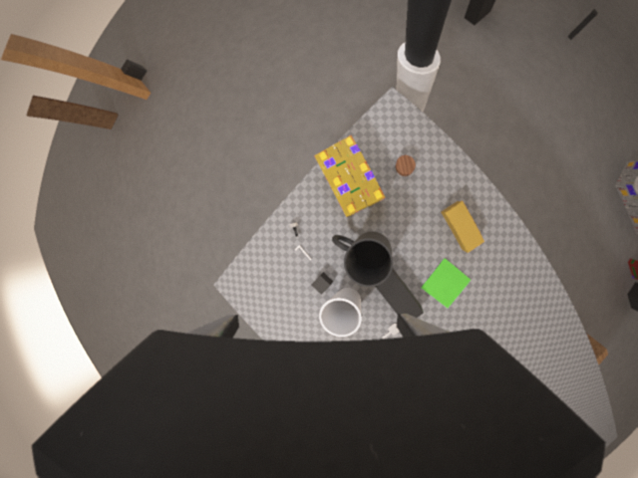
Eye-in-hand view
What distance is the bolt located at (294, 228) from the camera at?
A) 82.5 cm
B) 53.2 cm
B) 53.2 cm
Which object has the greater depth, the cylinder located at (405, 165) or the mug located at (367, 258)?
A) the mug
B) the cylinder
A) the mug
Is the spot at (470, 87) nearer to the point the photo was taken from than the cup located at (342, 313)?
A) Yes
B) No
B) No
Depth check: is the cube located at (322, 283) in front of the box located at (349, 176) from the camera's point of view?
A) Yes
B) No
B) No
